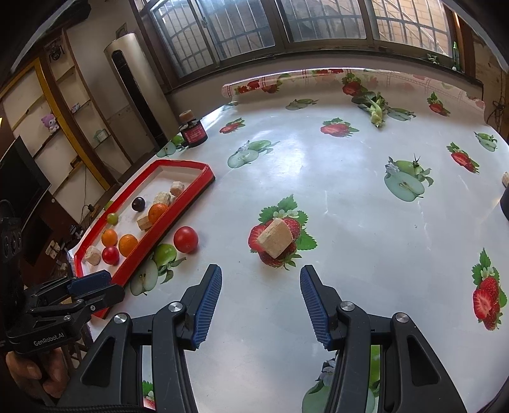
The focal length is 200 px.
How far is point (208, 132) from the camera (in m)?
0.498
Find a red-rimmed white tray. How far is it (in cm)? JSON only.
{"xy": [170, 168], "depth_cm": 38.8}
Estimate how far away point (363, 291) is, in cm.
14.8
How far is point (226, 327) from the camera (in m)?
0.162
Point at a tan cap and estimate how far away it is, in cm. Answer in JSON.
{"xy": [186, 116], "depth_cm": 39.9}
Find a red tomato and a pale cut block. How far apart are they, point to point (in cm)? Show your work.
Red tomato: at (186, 237), depth ≈ 21.8 cm
Pale cut block: at (276, 237), depth ≈ 18.2 cm
Difference across the image ≈ 10.1 cm
Depth difference = 21.8 − 18.2 = 3.6 cm
Distance = √(difference across the image² + depth difference²) = √(10.1² + 3.6²) = 10.7 cm
